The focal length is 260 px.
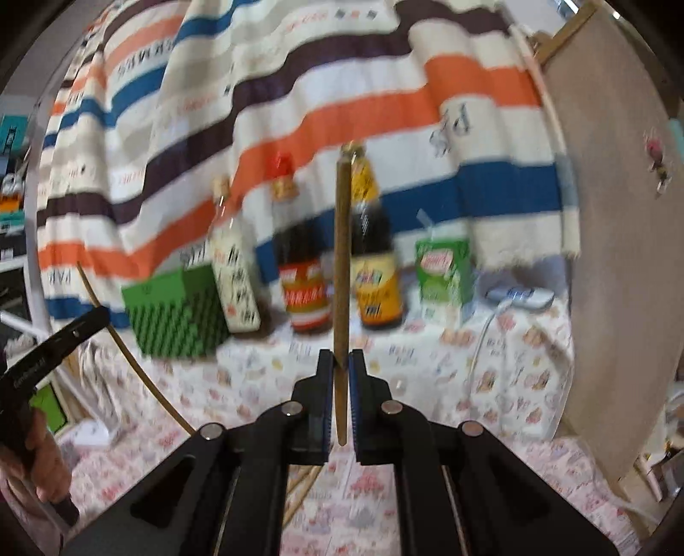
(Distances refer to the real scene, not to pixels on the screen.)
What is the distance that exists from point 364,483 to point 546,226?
0.378m

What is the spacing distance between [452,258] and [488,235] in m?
0.061

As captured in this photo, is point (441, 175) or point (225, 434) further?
point (441, 175)

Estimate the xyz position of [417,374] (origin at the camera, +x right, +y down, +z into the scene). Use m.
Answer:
(0.099, 0.111, 0.315)

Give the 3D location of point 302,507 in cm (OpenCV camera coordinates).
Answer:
(-4.3, 24.6, 21.7)

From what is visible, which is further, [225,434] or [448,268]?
[448,268]

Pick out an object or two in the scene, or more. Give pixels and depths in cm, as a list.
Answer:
- cloth [470, 385]: 31.1 cm
- green box [178, 312]: 32.7 cm
- darker stick [342, 274]: 10.4 cm
- green carton [445, 274]: 30.7 cm
- dark bottle [376, 240]: 30.9 cm

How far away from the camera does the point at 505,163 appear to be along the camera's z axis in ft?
0.693

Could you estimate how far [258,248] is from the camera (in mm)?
380

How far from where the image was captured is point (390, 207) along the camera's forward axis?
1.121 ft

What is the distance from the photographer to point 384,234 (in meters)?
0.312

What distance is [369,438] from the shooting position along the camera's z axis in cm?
6.8

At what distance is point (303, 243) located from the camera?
1.131ft

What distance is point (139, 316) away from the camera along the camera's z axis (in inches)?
13.52

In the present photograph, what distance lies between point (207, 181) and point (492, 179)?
0.439 m

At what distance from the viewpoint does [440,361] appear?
0.308m

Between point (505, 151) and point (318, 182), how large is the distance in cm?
24.4

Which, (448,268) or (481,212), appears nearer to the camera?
(481,212)
